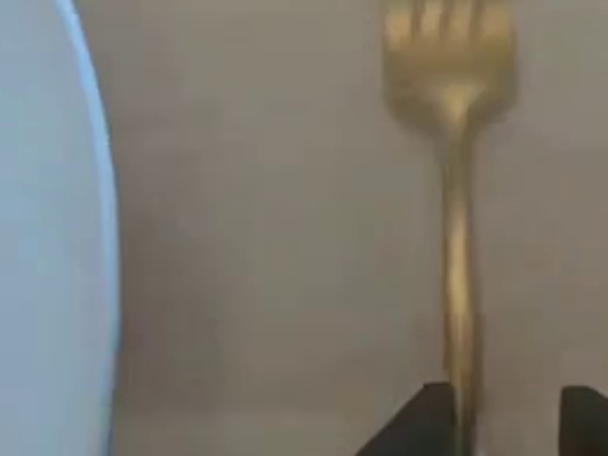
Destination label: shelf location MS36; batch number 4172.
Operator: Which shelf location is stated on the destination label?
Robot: The stated shelf location is MS36.
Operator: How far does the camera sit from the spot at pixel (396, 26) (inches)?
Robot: 5.8
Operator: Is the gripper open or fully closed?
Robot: The gripper is open, with a gap between its fingers.
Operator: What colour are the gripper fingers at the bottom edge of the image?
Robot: Black or very dark grey.
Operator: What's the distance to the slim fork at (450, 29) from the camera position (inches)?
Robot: 5.7
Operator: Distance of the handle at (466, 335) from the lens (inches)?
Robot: 5.2
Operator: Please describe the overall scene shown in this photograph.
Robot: A gold-coloured fork lies on a plain greyish-brown surface, with its tines towards the top of the view. Part of a pale, round-edged object is visible on the left, and dark gripper fingers appear at the bottom edge. The image is somewhat blurry.
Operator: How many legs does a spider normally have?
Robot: Eight legs.
